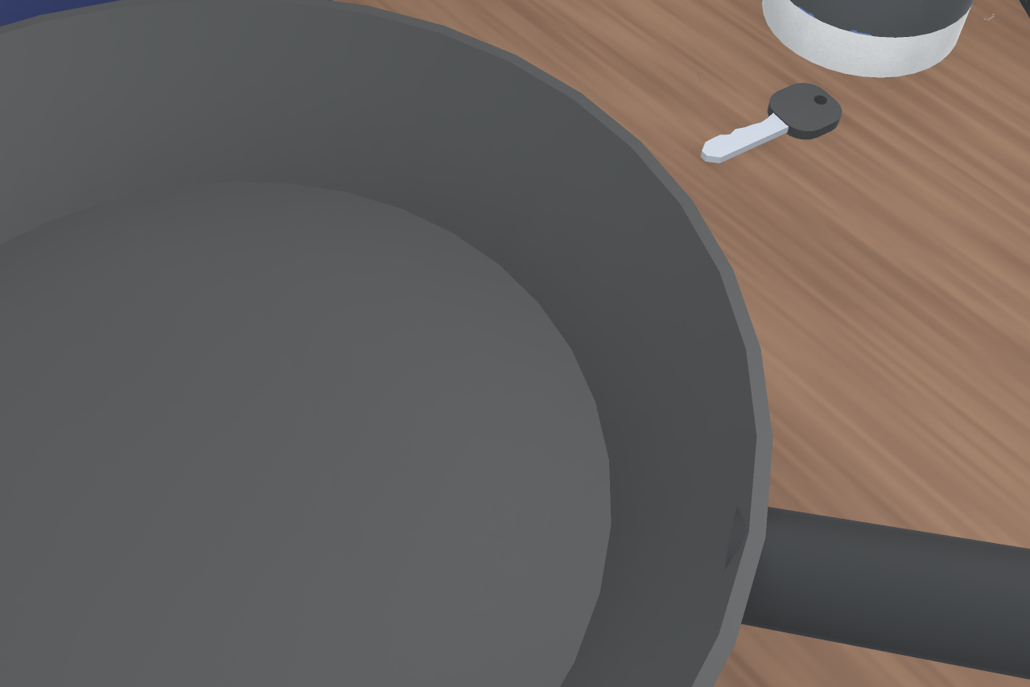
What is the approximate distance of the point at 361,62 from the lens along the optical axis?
0.953 feet

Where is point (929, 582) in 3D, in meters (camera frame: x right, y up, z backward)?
(0.070, -0.040, -0.190)

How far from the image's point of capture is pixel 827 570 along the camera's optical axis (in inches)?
7.68

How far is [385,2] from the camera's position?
360 millimetres

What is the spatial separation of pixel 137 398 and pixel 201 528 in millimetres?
39

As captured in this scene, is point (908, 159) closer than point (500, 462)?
No

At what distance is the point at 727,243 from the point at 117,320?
15.8cm

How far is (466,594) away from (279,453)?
0.055 m

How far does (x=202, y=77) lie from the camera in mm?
295

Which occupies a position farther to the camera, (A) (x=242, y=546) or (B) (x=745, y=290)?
(B) (x=745, y=290)

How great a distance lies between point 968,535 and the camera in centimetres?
25.1

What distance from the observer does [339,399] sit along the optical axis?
0.869ft

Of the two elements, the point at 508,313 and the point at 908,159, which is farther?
the point at 908,159

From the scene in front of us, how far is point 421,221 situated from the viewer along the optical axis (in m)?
0.299

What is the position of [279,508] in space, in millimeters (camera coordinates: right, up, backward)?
(-52, -36, -248)

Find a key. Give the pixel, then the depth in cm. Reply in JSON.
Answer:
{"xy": [785, 116], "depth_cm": 32.6}

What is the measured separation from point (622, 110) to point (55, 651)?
0.208 m

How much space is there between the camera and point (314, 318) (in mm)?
279
